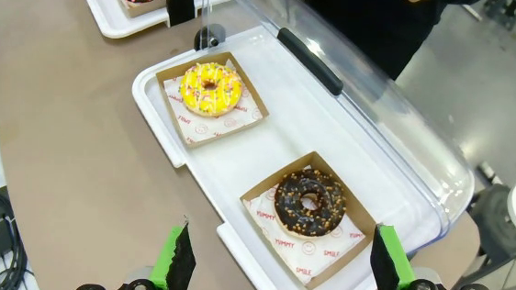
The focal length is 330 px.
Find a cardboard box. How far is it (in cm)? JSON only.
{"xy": [222, 58], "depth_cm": 53.3}
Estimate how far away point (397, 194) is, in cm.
47.8
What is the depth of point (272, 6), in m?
0.373
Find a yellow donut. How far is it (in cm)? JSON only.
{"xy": [210, 85], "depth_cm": 50.1}
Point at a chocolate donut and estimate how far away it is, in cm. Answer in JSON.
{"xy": [312, 184], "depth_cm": 42.5}
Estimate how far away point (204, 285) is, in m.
0.376
